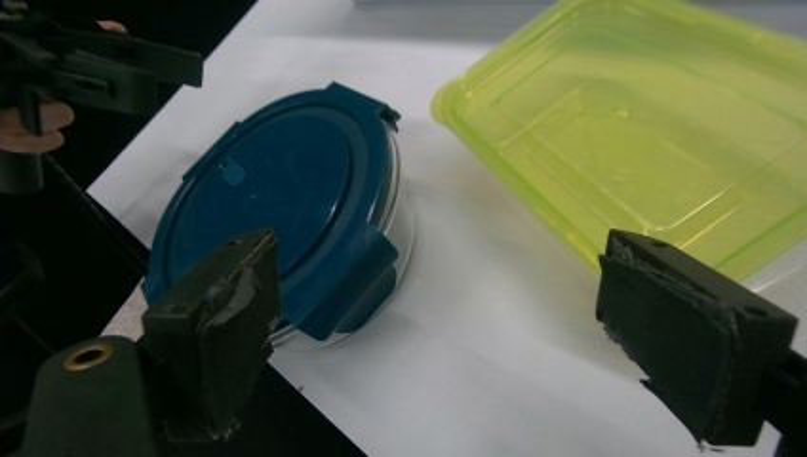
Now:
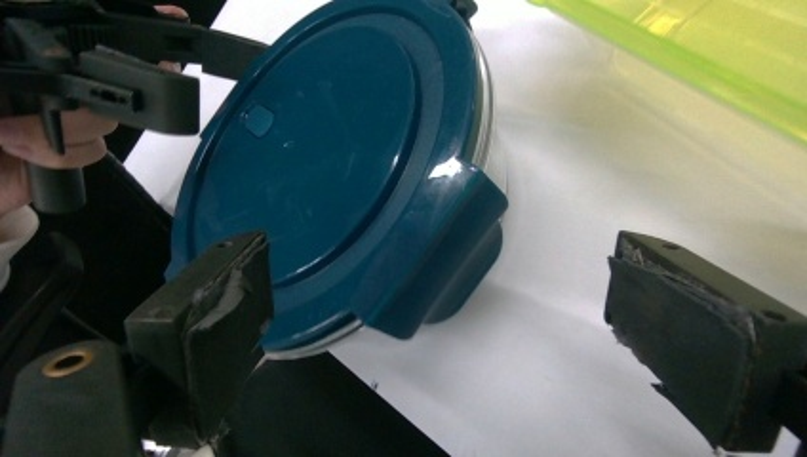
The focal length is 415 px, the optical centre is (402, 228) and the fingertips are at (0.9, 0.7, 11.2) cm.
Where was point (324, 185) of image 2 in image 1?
[278, 226]
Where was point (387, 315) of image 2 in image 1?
[311, 319]
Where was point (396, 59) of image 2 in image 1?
[339, 145]
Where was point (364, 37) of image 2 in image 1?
[319, 125]
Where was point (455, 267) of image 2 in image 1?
[359, 292]
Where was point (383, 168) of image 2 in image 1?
[322, 220]
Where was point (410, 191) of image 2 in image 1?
[339, 234]
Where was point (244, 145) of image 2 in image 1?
[219, 191]
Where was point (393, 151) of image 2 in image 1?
[329, 208]
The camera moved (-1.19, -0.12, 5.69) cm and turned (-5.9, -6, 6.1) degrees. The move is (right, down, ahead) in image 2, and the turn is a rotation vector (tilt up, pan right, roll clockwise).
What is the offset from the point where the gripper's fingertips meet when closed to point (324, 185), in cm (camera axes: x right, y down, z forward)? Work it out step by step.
Match in image 1: (278, 226)
Lens distortion: small
Without the rotation = (278, 226) rotated by (5.9, 6, -6.1) degrees = (322, 194)
Parallax in y = 194 − 185 = 9 px, too small to triangulate
Depth ≈ 13.7 cm
Right of the camera = (x − centre x) × depth / focal length = (324 − 402) × 13.7 / 415 = -2.6 cm
Down from the camera = (y − centre y) × depth / focal length = (185 − 228) × 13.7 / 415 = -1.4 cm
From the fingertips = (right, down, depth) − fingertips = (-2.6, -1.4, 13.7) − (0.9, 0.7, 11.2) = (-3.5, -2.1, 2.5) cm
Between the fingers? no
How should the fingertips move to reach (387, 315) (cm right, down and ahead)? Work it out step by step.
Match in image 1: (311, 319)
Lens distortion: small
Without the rotation = (311, 319) rotated by (5.9, 6, -6.1) degrees = (364, 281)
Parallax in y = 281 − 315 = -34 px
Pixels from centre = 281 − 228 = 53 px
Depth = (focal length × move down − pixels from centre × move ahead) / parallax = (415 × (-0.12) − 53 × 5.69) / (-34) = (-49.8 − 301.57) / (-34) = -351.37 / (-34) = 10.3 cm
Right of the camera = (x − centre x) × depth / focal length = (387 − 402) × 10.3 / 415 = -0.4 cm
Down from the camera = (y − centre y) × depth / focal length = (315 − 228) × 10.3 / 415 = 2.2 cm
From the fingertips = (right, down, depth) − fingertips = (-0.4, 2.2, 10.3) − (0.9, 0.7, 11.2) = (-1.3, 1.5, -0.9) cm
Between the fingers? maybe
